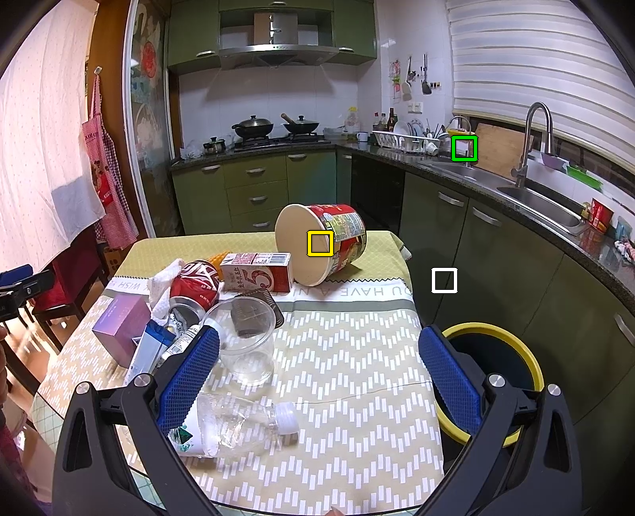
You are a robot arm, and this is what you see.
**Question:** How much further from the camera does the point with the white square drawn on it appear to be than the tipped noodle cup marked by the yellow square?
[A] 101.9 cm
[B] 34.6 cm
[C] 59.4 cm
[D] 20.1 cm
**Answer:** C

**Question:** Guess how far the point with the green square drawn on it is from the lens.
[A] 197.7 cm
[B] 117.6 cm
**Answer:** B

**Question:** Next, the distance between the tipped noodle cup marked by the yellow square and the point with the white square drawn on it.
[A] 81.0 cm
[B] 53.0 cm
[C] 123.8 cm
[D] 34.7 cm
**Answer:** A

